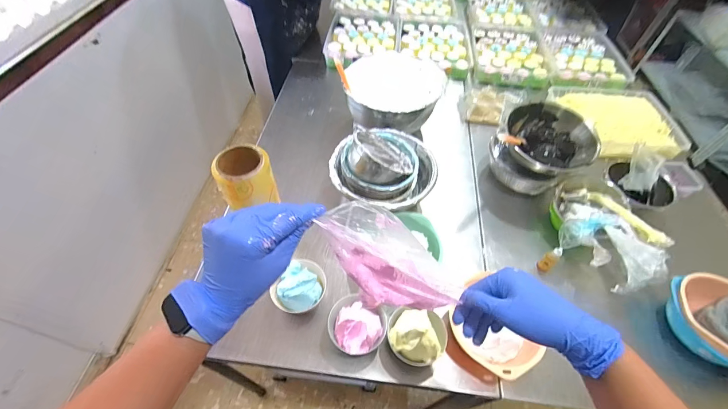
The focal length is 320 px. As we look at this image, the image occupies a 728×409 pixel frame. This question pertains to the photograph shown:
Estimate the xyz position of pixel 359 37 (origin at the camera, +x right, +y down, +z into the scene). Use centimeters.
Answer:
(-2.0, -67.4, 130.4)

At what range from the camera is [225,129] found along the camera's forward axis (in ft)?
6.17

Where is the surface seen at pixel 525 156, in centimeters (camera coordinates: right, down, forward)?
(41.4, -12.4, 82.7)

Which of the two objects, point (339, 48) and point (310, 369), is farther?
point (339, 48)

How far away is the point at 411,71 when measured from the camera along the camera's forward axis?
944mm

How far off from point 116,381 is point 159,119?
133.0cm

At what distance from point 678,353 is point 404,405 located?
857 mm

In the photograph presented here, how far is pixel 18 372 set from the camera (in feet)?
3.12

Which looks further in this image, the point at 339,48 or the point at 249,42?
the point at 249,42

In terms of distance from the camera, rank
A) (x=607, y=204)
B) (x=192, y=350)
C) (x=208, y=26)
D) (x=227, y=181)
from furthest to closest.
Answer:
(x=208, y=26) > (x=607, y=204) > (x=227, y=181) > (x=192, y=350)

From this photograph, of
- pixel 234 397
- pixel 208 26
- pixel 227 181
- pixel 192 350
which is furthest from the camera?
pixel 208 26

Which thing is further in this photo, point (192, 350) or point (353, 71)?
point (353, 71)

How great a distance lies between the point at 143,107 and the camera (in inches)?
49.20

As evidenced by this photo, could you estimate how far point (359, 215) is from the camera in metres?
0.35

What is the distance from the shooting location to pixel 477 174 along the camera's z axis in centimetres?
95.1

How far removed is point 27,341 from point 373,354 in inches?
42.36

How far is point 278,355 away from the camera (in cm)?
64.3

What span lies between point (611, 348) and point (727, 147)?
2.39 meters

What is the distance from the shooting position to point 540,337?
307 mm

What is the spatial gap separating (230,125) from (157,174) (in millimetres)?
678

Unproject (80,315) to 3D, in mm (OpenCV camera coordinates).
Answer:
(-957, 374, 1091)

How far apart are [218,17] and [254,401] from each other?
1.78 m

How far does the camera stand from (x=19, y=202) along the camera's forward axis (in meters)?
0.90
